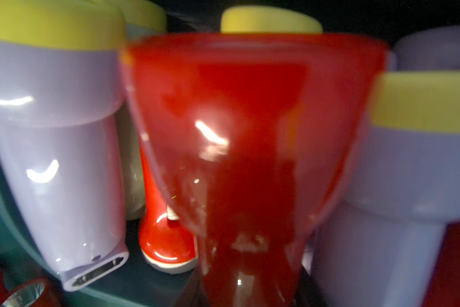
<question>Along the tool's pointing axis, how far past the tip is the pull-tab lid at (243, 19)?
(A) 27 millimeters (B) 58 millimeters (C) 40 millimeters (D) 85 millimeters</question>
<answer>A</answer>
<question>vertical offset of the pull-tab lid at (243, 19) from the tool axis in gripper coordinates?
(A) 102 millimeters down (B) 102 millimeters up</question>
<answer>B</answer>
